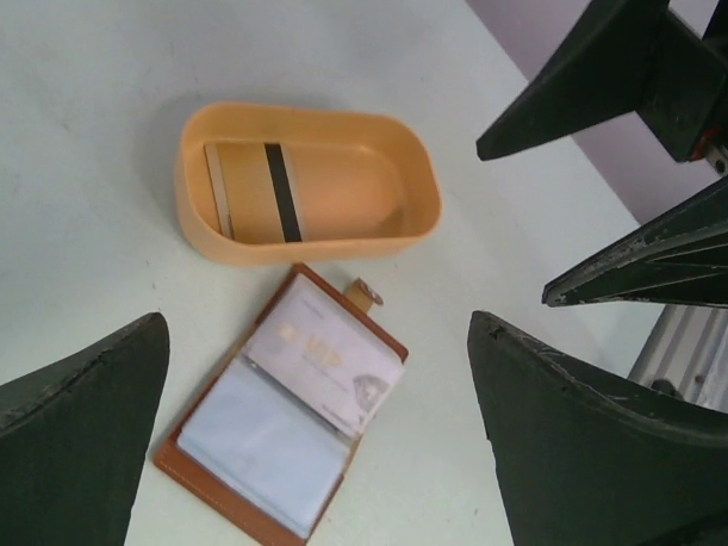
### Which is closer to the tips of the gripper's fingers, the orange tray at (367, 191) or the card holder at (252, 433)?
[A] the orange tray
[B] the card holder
B

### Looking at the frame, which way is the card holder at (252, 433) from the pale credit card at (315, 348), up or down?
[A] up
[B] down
B

